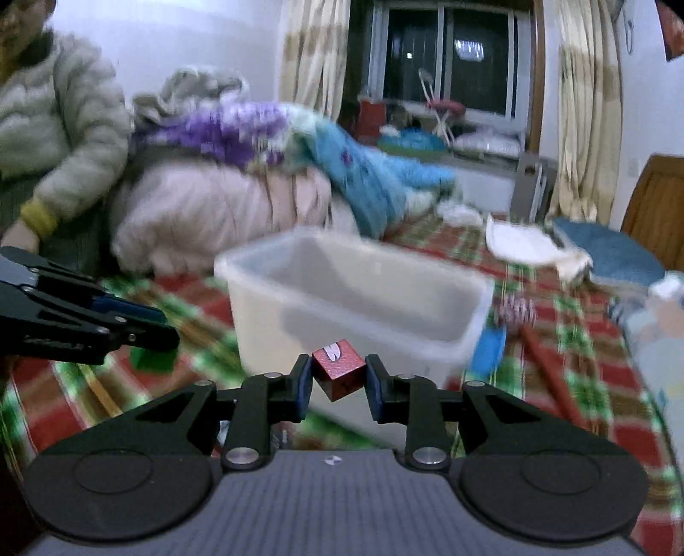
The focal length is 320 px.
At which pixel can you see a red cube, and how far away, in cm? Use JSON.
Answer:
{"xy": [340, 369], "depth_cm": 13.1}

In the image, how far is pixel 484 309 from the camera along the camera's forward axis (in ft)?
0.91

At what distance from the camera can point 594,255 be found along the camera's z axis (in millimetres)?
753

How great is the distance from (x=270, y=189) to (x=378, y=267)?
0.34 metres

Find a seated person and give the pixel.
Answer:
(51,150)

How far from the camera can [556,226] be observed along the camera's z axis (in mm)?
1120

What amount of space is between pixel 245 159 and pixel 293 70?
206.8 centimetres

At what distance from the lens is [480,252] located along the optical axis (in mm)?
868

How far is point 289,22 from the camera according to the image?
1.94 m

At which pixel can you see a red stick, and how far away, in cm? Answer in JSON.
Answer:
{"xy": [552, 381], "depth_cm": 36.3}

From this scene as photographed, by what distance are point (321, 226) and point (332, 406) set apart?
434 mm

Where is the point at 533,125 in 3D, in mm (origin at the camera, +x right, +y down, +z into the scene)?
(1328, -1093, 1656)

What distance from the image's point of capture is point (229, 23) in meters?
1.65

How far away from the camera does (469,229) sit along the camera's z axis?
1.11 meters

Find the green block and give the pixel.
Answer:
(154, 359)

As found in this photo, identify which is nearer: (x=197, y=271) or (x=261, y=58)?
(x=197, y=271)

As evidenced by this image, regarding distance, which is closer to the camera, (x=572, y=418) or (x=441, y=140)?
(x=572, y=418)

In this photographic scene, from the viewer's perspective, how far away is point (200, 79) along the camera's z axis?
23.14 inches

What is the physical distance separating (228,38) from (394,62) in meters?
1.56

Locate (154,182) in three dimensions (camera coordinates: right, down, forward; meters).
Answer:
(-0.372, -0.210, 0.545)
